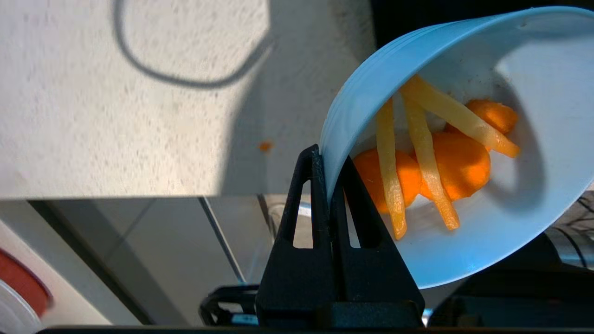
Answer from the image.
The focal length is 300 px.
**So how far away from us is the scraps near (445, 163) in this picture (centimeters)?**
Approx. 14.5 cm

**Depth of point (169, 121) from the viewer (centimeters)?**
Approx. 26.4 cm

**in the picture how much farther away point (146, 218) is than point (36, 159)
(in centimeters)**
Approx. 35.7 cm

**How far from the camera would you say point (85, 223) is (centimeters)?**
Approx. 54.1 cm

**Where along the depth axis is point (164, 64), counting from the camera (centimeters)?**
Approx. 23.2 cm

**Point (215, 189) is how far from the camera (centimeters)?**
Approx. 30.7 cm

